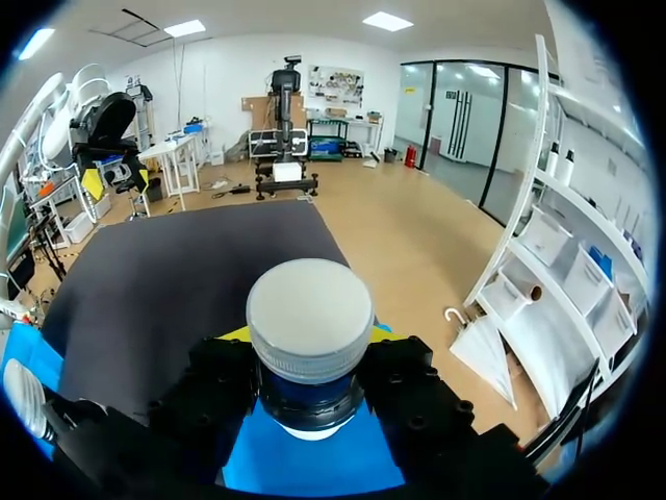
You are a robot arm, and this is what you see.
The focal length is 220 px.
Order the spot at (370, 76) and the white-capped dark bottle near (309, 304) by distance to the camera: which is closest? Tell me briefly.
The white-capped dark bottle near (309, 304).

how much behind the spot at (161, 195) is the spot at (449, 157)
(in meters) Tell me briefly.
By about 0.81 m.

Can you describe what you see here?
A wide, fisheye view of a bright workshop or lab with a dark-topped table, white shelves on the right, glass doors and robotic equipment in the background.

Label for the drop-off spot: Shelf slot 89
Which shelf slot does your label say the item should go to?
It should go to shelf slot 89.

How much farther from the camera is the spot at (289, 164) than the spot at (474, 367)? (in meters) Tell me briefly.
Depth difference is 1.39 m.

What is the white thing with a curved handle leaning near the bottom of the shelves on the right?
A folded umbrella

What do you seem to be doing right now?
Holding a capped container

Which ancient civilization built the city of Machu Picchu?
Machu Picchu was built by the Inca.

